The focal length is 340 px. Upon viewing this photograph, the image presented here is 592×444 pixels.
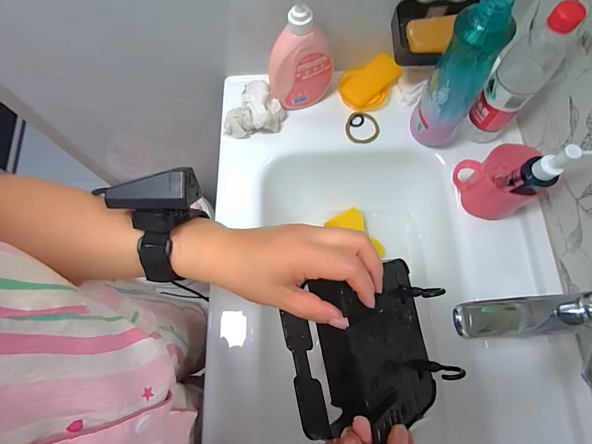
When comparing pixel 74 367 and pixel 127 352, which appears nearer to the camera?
pixel 74 367

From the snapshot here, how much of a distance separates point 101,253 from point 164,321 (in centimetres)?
24.4

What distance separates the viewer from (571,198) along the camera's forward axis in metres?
0.463

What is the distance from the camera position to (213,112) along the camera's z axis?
0.809 m

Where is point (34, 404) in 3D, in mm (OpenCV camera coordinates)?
(-168, 117, 218)

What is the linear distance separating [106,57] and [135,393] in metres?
0.651

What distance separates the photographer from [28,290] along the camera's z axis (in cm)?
23.3

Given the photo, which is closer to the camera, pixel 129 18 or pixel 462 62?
pixel 462 62

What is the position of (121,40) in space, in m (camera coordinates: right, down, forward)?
(-0.330, -0.343, 0.644)

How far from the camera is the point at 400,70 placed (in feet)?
1.975

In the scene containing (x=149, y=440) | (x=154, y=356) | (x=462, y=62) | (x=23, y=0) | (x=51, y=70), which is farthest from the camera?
(x=51, y=70)

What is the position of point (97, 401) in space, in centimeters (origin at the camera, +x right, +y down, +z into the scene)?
(-14.4, 13.1, 24.7)

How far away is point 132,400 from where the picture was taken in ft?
0.911

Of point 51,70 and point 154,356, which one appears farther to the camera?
point 51,70

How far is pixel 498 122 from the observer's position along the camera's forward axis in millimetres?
519

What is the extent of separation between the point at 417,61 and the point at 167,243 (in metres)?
0.468

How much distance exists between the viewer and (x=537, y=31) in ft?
1.761

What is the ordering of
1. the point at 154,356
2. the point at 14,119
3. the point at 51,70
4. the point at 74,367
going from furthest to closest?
the point at 14,119
the point at 51,70
the point at 154,356
the point at 74,367

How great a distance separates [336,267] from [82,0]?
639mm

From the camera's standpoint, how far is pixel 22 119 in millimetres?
745

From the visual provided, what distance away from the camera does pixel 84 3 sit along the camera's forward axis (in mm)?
572

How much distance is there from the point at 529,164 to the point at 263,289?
379 millimetres

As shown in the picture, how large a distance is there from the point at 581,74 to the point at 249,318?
566mm
